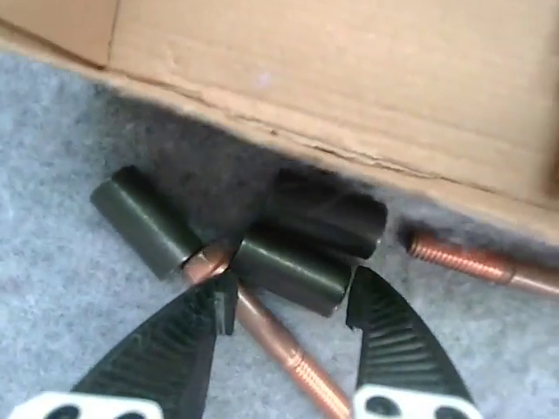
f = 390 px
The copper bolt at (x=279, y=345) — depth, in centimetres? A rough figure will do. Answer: 13 centimetres
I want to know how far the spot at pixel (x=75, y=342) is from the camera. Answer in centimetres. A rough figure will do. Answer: 14 centimetres
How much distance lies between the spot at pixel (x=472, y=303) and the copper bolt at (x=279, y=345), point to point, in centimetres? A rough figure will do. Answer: 6 centimetres
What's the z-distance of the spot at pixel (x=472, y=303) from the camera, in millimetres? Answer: 125 millimetres
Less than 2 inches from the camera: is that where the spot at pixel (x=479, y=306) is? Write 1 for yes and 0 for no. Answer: 0
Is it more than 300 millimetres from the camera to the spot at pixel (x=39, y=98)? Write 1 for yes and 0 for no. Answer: 0
